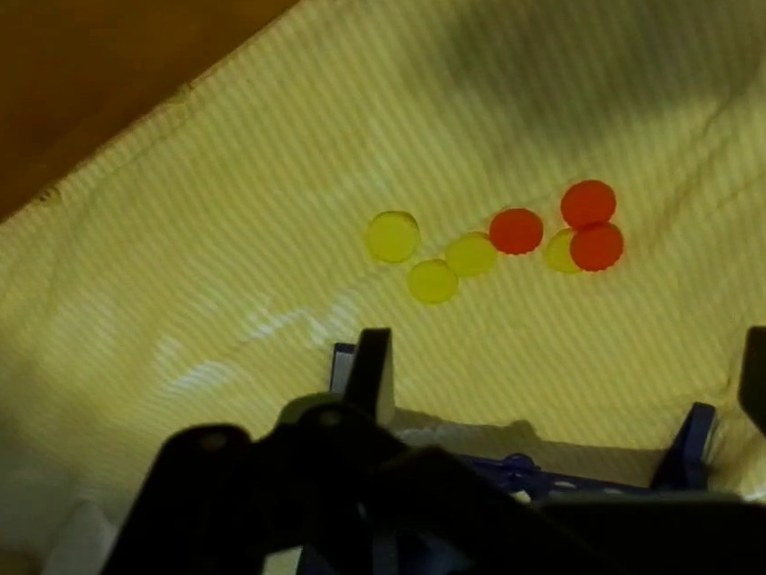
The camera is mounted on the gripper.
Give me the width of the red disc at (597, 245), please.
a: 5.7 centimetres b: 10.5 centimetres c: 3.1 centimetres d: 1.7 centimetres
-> c: 3.1 centimetres
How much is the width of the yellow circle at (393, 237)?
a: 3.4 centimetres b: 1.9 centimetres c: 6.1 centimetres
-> a: 3.4 centimetres
